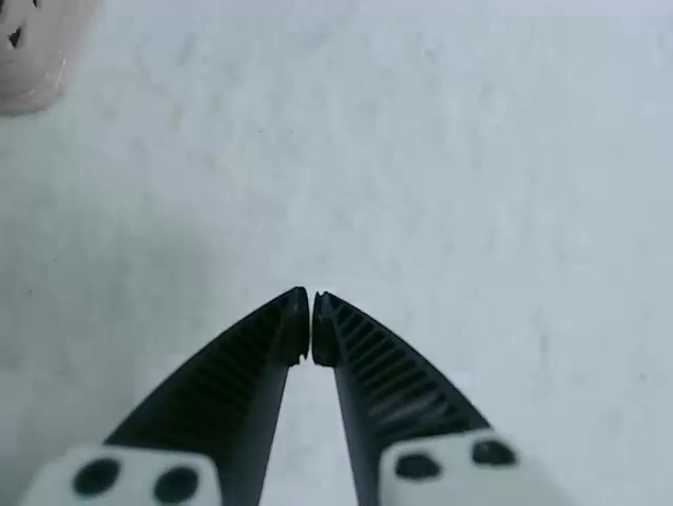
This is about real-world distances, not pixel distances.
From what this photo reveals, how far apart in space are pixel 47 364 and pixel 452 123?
0.652 ft

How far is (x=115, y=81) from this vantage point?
0.635 feet

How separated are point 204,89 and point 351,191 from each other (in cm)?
7.7

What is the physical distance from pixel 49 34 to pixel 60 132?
0.141 ft

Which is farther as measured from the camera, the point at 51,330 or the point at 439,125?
the point at 439,125

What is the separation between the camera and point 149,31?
20.3cm

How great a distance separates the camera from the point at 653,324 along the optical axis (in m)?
0.25

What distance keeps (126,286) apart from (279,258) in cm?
5.9

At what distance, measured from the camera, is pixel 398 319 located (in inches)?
8.39

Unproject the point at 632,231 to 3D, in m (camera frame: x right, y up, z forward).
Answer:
(0.155, 0.011, 0.253)

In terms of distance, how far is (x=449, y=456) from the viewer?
0.261 feet

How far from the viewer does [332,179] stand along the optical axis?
211 mm

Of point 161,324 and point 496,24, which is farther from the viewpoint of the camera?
point 496,24

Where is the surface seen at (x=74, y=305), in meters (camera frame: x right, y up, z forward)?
(-0.094, -0.019, 0.171)

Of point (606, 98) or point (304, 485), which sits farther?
point (606, 98)

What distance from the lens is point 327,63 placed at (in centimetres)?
22.3

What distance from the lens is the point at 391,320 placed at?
0.697 feet

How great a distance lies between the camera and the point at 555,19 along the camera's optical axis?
272mm

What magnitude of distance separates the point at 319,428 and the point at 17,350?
0.11 m

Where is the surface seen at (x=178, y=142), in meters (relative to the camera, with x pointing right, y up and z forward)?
(-0.064, 0.045, 0.195)

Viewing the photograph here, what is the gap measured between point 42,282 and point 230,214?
71 millimetres
